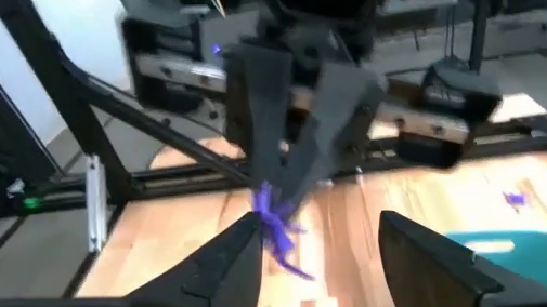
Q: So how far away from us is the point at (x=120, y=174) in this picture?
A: 23.9 in
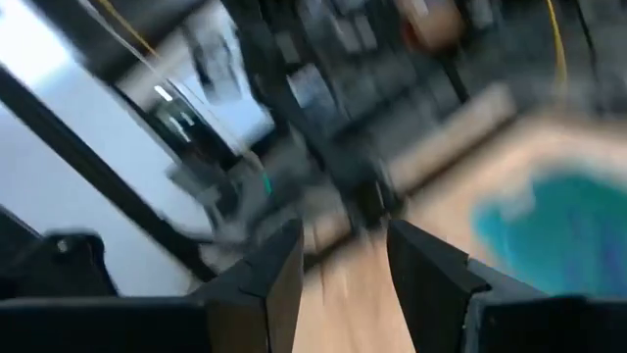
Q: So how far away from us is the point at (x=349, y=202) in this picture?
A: 25.2 in
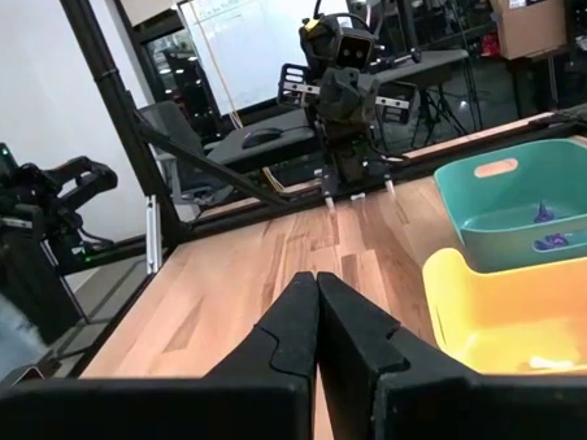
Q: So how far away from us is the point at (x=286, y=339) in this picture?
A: 2.7 in
